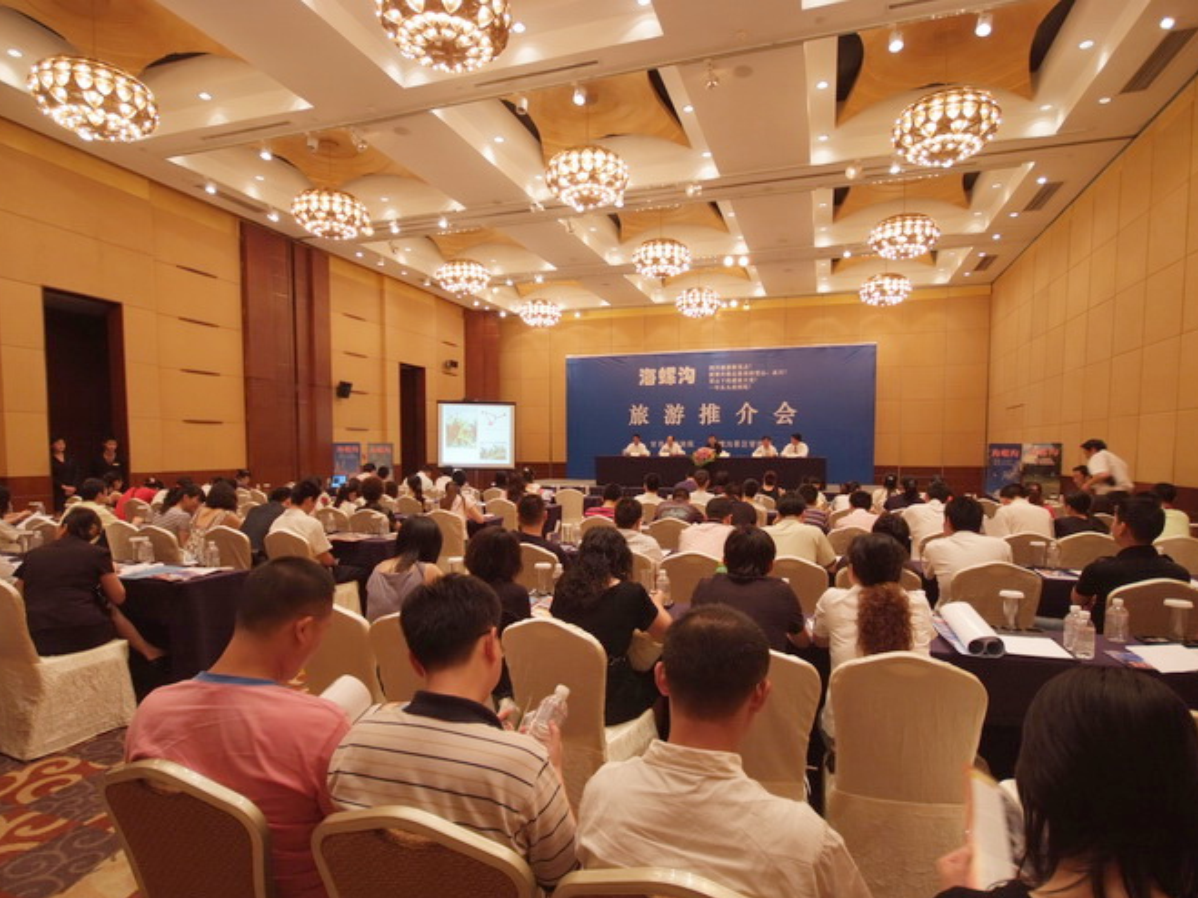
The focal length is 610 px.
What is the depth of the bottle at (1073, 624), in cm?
248.8
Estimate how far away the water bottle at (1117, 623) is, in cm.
257.5
